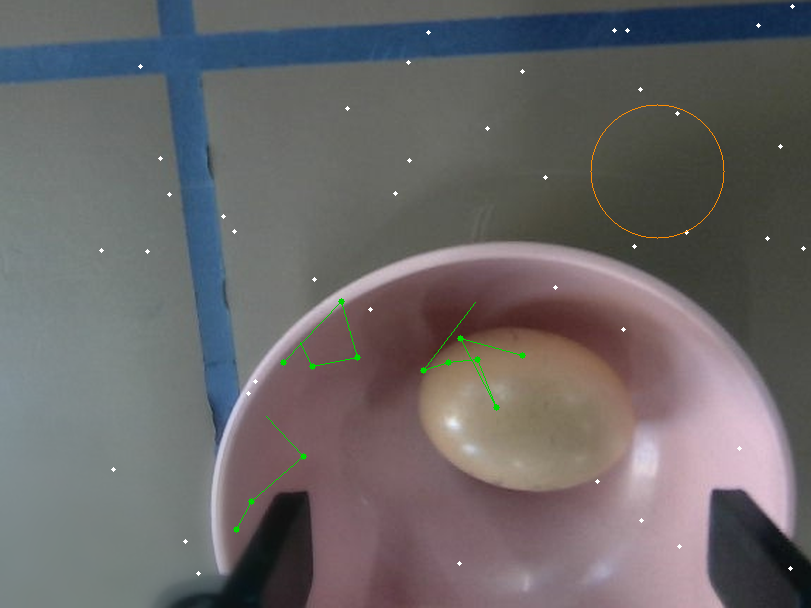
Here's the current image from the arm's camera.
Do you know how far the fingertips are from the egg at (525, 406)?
1 inch

